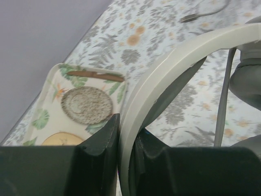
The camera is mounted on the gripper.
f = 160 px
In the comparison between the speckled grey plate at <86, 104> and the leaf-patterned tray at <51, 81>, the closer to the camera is the speckled grey plate.
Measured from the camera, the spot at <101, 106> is forty-eight centimetres away.
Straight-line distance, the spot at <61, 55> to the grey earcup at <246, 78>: sixty centimetres.
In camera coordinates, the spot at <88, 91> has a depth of fifty-one centimetres.
